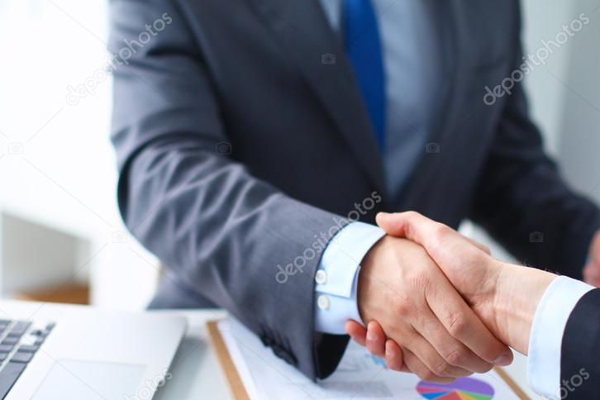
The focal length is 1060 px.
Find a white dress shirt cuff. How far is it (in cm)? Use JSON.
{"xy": [551, 334], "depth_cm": 75.4}
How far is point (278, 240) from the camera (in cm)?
88.7
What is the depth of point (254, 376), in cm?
86.9
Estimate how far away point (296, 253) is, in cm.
87.4
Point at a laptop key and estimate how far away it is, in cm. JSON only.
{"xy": [1, 386], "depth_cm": 80.5}
